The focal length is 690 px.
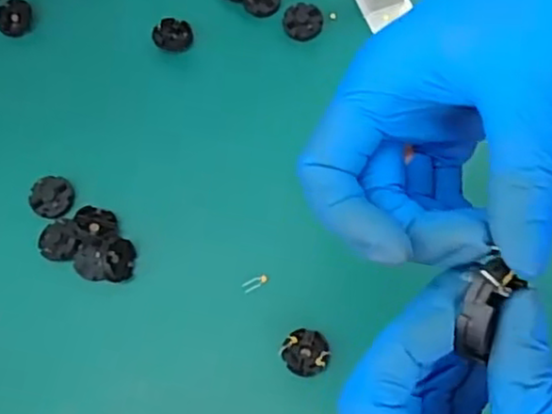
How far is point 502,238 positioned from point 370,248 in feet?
0.125

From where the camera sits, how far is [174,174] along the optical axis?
54.4 centimetres

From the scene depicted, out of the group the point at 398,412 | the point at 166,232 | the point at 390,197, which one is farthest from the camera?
the point at 166,232

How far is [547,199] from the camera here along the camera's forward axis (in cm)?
19.8

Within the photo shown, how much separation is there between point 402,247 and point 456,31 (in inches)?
2.68

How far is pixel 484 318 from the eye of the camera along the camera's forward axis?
0.197m

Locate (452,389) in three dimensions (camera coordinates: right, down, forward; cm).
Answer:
(5.8, 6.0, 22.7)

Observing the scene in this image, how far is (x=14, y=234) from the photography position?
20.72 inches

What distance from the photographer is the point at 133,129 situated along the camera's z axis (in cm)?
54.9

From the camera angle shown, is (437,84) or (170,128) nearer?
(437,84)

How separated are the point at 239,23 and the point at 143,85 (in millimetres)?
94

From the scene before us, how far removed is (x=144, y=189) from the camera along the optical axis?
53.8 centimetres

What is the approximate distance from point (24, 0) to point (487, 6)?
47.2 cm

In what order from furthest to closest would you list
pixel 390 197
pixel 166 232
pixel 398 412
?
pixel 166 232, pixel 390 197, pixel 398 412

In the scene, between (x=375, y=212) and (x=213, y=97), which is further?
(x=213, y=97)

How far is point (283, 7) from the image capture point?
1.843 feet

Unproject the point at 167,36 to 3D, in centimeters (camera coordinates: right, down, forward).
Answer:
(-8.7, -13.7, 55.0)

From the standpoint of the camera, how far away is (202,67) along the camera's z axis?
56.1 centimetres

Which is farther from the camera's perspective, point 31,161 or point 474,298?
point 31,161

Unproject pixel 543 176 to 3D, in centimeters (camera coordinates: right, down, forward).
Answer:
(7.7, -0.9, 19.8)

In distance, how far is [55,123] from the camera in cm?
54.1

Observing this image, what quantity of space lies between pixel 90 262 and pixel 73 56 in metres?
0.179

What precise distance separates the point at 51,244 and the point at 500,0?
0.382 m
